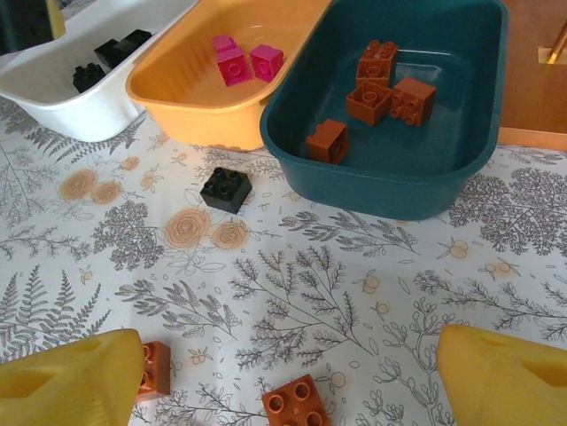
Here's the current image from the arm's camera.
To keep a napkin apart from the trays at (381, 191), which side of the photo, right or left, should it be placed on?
left
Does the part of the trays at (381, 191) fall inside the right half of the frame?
yes
